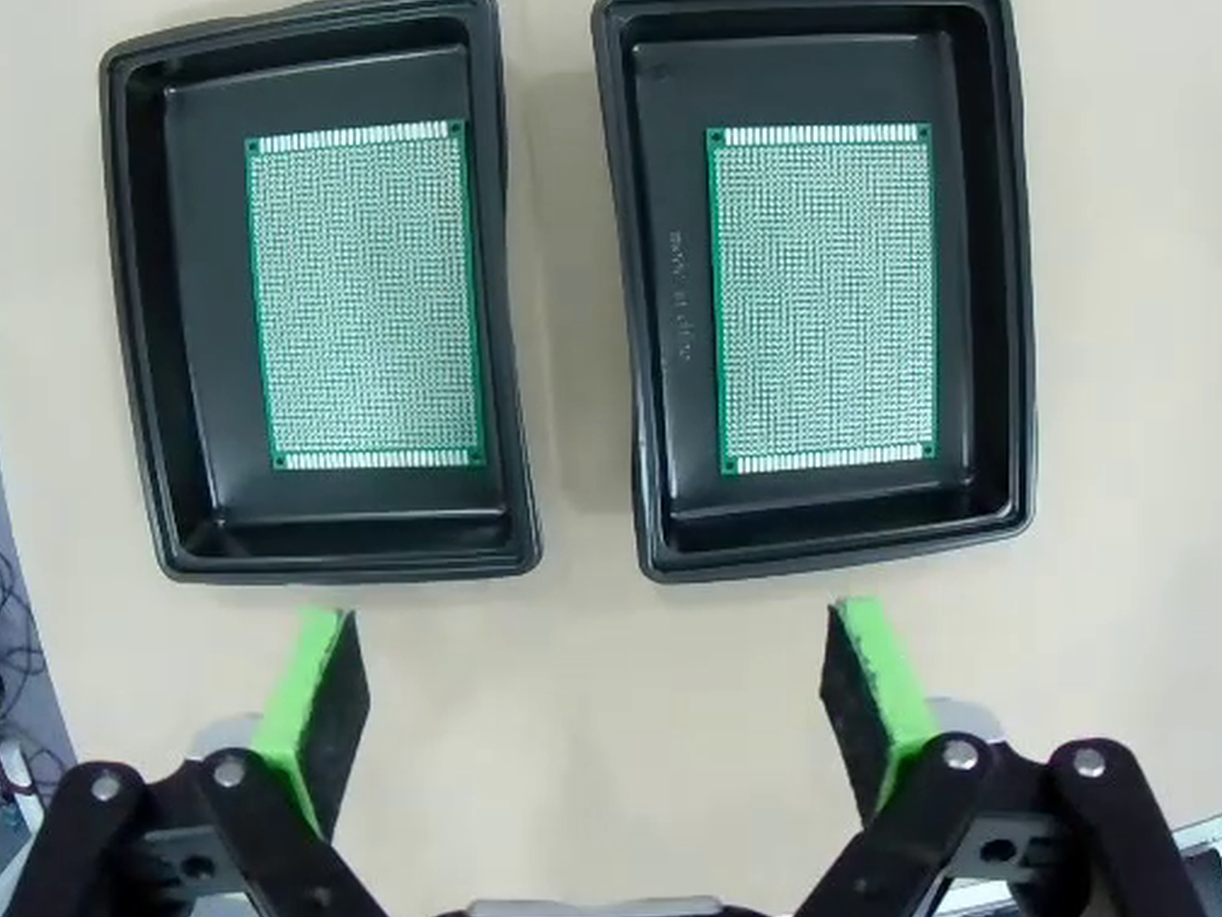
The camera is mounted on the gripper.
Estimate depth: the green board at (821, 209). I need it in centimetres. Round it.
29 cm

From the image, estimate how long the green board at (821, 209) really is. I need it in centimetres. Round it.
12 cm

